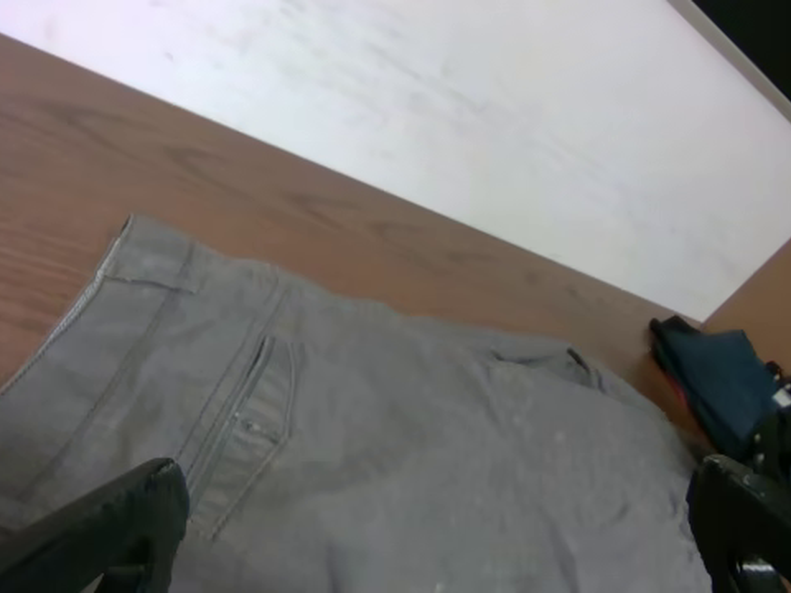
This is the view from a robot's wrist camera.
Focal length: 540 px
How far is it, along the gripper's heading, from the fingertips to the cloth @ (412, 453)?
about 19.1 cm
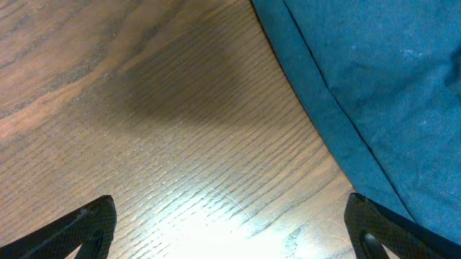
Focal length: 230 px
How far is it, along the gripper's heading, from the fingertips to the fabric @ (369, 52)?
about 11.8 cm
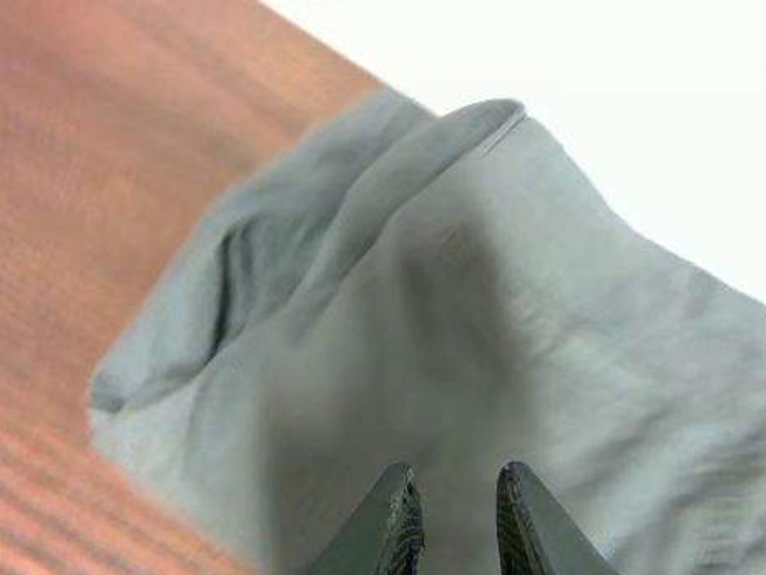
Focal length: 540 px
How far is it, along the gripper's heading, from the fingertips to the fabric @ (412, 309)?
about 14.5 cm
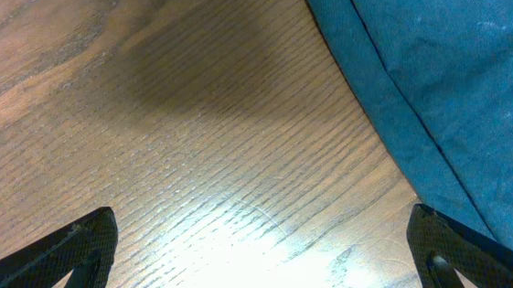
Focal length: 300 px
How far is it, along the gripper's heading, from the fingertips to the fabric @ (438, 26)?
about 11.8 cm
